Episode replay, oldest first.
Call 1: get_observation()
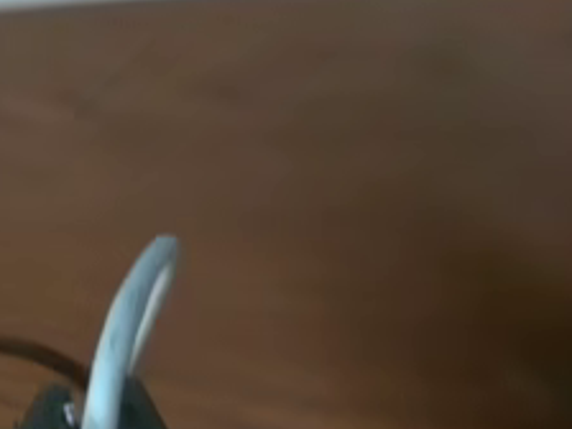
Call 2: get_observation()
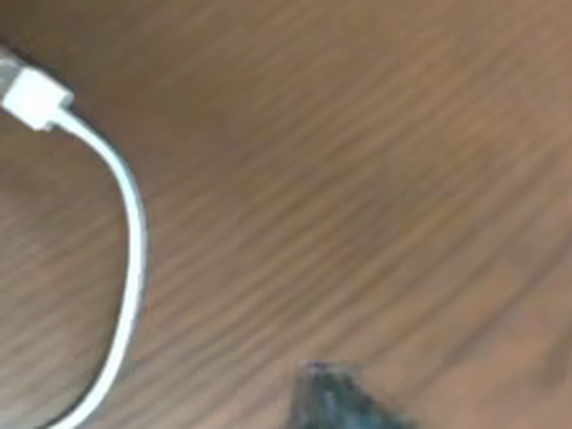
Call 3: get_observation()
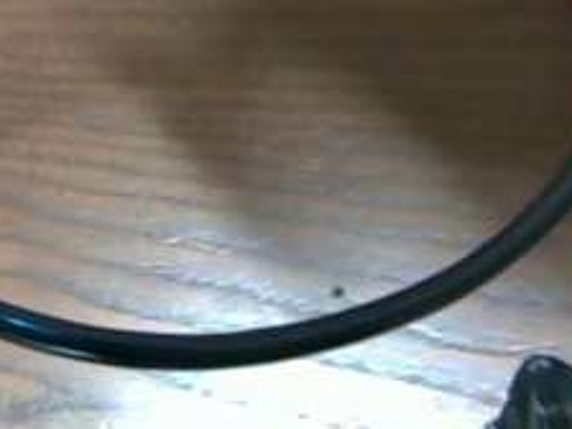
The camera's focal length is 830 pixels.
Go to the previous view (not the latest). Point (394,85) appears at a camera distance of 262 mm.
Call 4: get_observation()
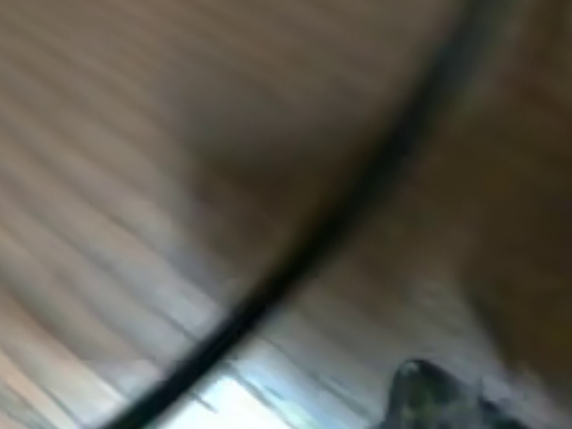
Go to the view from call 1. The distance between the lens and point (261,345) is 456 mm.
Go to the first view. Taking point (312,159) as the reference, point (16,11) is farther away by 95 mm.
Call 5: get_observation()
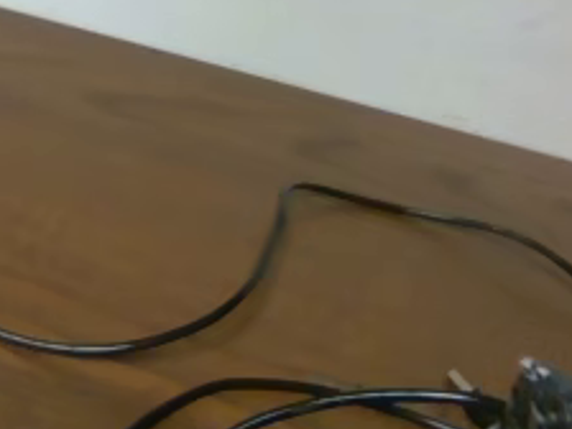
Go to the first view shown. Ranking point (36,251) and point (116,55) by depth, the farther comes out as point (116,55).
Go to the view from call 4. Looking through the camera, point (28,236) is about 150 mm away.
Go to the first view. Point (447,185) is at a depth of 512 mm.
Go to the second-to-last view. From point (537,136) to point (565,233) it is 13 mm.
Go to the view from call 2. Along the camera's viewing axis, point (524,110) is 274 mm out.
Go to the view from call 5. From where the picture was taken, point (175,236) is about 423 mm away.
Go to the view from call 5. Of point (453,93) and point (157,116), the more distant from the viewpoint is point (453,93).
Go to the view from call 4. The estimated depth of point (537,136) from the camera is 122 mm.
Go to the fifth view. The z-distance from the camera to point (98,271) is 382 mm.
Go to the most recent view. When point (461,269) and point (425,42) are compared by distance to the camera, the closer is point (461,269).
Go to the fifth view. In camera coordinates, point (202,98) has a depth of 556 mm.
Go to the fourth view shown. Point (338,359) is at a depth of 132 mm.
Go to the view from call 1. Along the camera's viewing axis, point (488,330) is 460 mm out.
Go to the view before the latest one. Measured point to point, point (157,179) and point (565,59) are 63 mm apart.
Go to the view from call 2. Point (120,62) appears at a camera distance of 236 mm.
